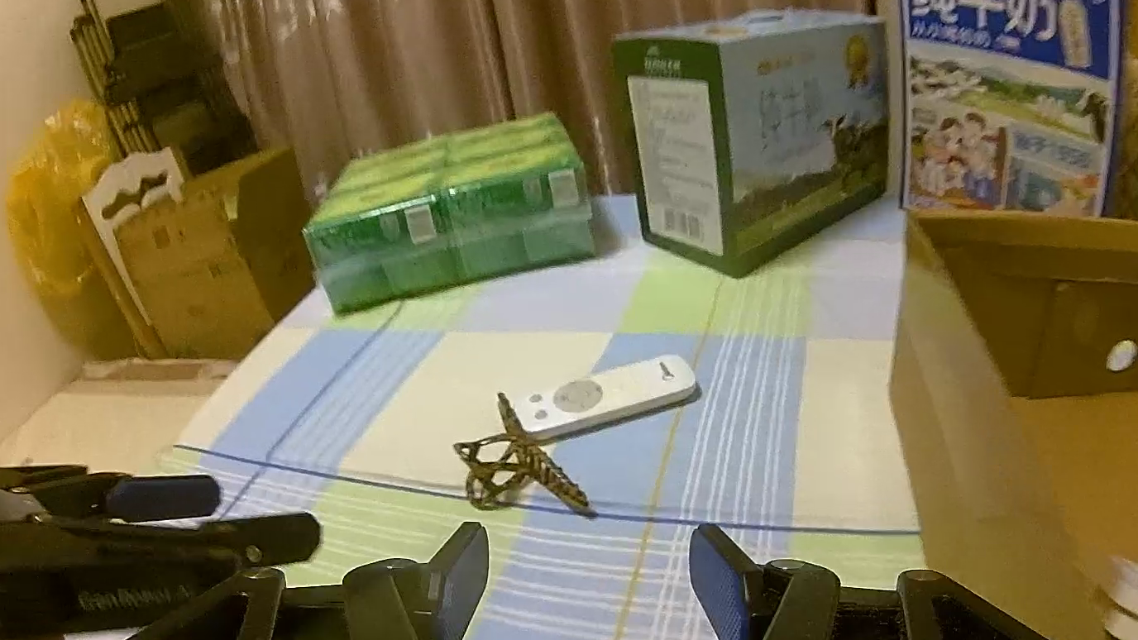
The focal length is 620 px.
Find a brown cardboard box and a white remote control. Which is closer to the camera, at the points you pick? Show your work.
Brown cardboard box: pixel (218, 265), depth ≈ 105.0 cm
White remote control: pixel (609, 396), depth ≈ 39.1 cm
Comparison: 39.1 < 105.0
Answer: white remote control
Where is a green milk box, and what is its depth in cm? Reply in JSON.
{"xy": [756, 120], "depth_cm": 44.2}
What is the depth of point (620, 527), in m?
0.33
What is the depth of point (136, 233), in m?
1.05
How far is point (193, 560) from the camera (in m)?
0.14
